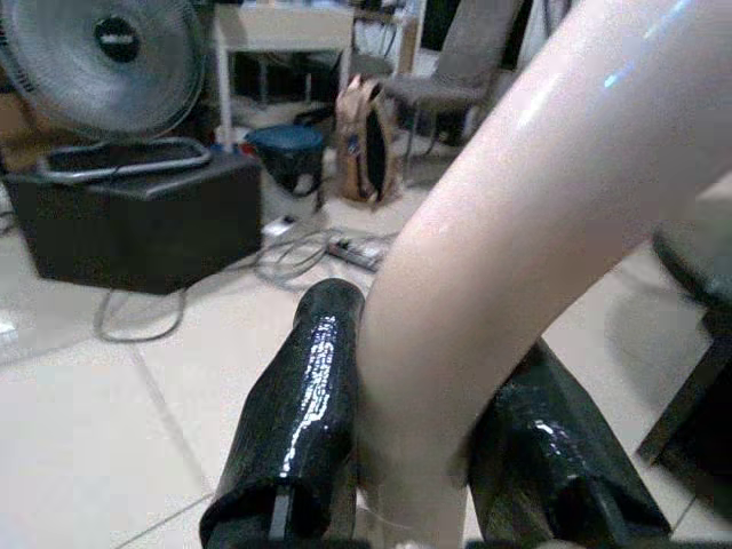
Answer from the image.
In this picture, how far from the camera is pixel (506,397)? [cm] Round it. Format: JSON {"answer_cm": 6}
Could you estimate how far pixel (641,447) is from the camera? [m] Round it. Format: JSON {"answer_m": 0.90}
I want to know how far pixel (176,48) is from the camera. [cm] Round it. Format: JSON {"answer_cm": 103}
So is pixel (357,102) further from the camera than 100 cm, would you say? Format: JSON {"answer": true}
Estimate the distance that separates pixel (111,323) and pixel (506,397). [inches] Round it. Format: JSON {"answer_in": 45}
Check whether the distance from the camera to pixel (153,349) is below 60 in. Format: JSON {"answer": true}
